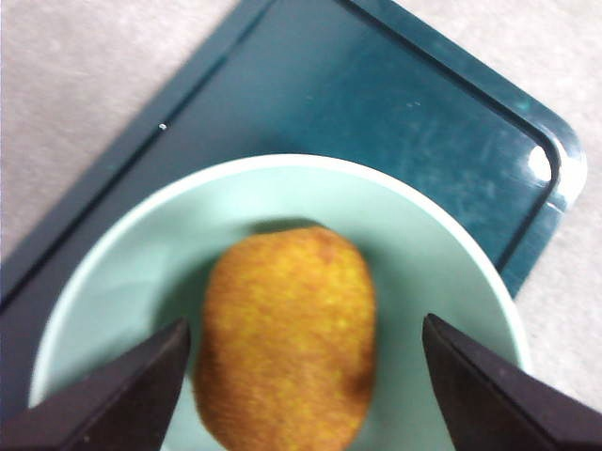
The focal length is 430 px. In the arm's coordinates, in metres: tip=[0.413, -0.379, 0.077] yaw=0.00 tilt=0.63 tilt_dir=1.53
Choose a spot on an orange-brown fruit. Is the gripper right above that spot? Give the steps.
Orange-brown fruit: at (287, 339)
Spot straight below the gripper: (311, 328)
Error right in the image ~ -0.007 m
Error up in the image ~ -0.003 m
Image right, in the arm's axes = (cos(yaw), sin(yaw)) = (cos(0.00), sin(0.00)) = (1.000, 0.000)
Image up, in the arm's axes = (-sin(yaw), cos(yaw)) = (0.000, 1.000)
Move = error right * image right + error up * image up = -0.007 * (1.000, 0.000) + (-0.003) * (0.000, 1.000) = (-0.007, -0.003) m
New position = tip + move = (0.413, -0.379) + (-0.007, -0.003) = (0.406, -0.382) m
Distance to move = sqrt((-0.007)**2 + (-0.003)**2) = 0.008 m
Lined up (within 0.02 m)? 0.008 < 0.02, so yes
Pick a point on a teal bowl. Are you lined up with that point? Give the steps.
Teal bowl: at (442, 272)
Spot straight below the gripper: (311, 328)
Error right in the image ~ 0.037 m
Error up in the image ~ 0.015 m
Image right, in the arm's axes = (cos(yaw), sin(yaw)) = (cos(0.00), sin(0.00)) = (1.000, 0.000)
Image up, in the arm's axes = (-sin(yaw), cos(yaw)) = (0.000, 1.000)
Move = error right * image right + error up * image up = 0.037 * (1.000, 0.000) + 0.015 * (0.000, 1.000) = (0.037, 0.015) m
New position = tip + move = (0.413, -0.379) + (0.037, 0.015) = (0.450, -0.364) m
Distance to move = sqrt(0.037**2 + 0.015**2) = 0.040 m
Lined up (within 0.02 m)? 0.040 >= 0.02, so no
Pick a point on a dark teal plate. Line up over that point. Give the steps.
Dark teal plate: at (376, 104)
Spot straight below the gripper: (311, 328)
Error right in the image ~ 0.029 m
Error up in the image ~ 0.094 m
Image right, in the arm's axes = (cos(yaw), sin(yaw)) = (cos(0.00), sin(0.00)) = (1.000, 0.000)
Image up, in the arm's axes = (-sin(yaw), cos(yaw)) = (0.000, 1.000)
Move = error right * image right + error up * image up = 0.029 * (1.000, 0.000) + 0.094 * (0.000, 1.000) = (0.029, 0.094) m
New position = tip + move = (0.413, -0.379) + (0.029, 0.094) = (0.442, -0.285) m
Distance to move = sqrt(0.029**2 + 0.094**2) = 0.098 m
Lined up before moving (within 0.02 m)? 0.098 >= 0.02, so no
